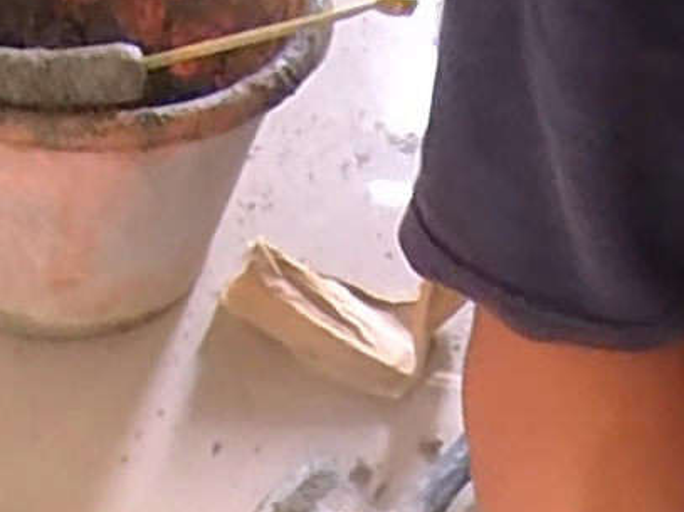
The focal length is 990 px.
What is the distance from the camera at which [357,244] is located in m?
0.68

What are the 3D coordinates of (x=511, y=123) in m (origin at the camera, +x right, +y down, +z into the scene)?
(0.044, -0.035, 0.276)

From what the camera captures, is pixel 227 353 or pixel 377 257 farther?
pixel 377 257

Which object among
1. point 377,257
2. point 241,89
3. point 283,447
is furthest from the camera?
point 377,257

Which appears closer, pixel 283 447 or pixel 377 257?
pixel 283 447

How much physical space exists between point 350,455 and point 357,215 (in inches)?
7.57

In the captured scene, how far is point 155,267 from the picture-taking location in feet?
1.81

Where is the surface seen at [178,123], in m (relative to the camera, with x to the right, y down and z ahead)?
(-0.072, -0.059, 0.437)

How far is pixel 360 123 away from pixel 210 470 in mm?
344

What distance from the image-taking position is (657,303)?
296 millimetres

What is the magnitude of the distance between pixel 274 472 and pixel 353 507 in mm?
51

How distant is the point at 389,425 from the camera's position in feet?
1.89

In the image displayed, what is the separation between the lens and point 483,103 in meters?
0.28

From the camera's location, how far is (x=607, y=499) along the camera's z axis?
0.31 m

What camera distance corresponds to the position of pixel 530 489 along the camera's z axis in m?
0.31

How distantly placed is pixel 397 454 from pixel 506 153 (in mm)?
315

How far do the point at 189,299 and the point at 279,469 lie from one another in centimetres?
13.0

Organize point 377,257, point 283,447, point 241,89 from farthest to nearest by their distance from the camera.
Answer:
point 377,257, point 283,447, point 241,89

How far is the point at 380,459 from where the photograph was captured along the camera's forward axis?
0.56m

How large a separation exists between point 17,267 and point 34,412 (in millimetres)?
90

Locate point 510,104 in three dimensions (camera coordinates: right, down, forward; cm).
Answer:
(4.3, -3.9, 27.4)

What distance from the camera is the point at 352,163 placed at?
74.6 cm
